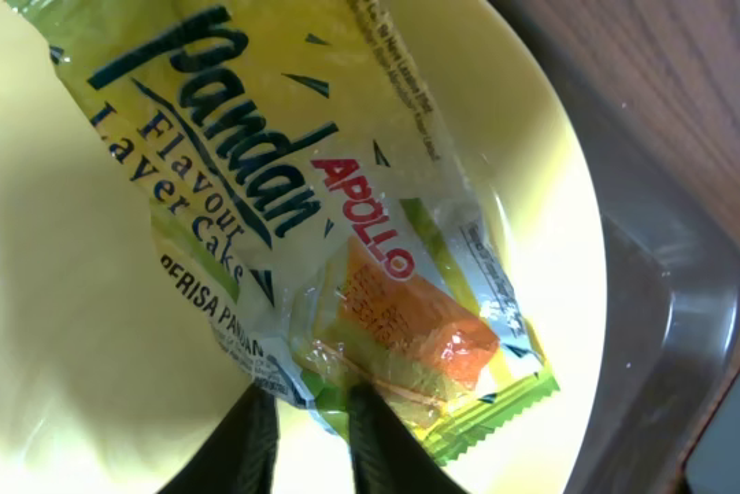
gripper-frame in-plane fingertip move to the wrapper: Left by 0.007m, up by 0.062m.
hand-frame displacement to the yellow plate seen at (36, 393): Left by 0.051m, up by 0.010m, back by 0.007m.
